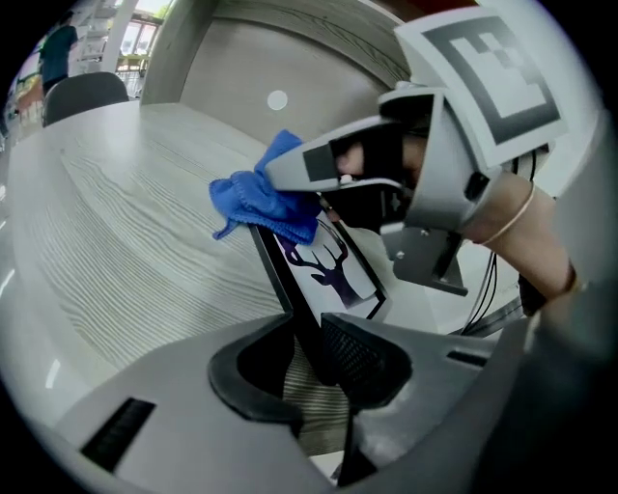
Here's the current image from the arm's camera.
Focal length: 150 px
Let me know the depth of point x=231, y=269. (Unit: millimetres) Just the number. 107
So how far away from us is point x=320, y=131 in this picture? (Unit: millimetres) Just the number. 296
How much farther from the viewer is point x=330, y=239 than point x=338, y=173? (Unit: millimetres) Just the number. 79
In this picture, how far from the camera is point x=380, y=260? (Unit: millimetres) Just the number. 282
how far is point x=338, y=173 from point x=330, y=239 in real life
(Unit: millimetres) Just the number. 91
Is the gap between the camera and point x=198, y=182 smaller than 330 mm? (yes/no) Yes.
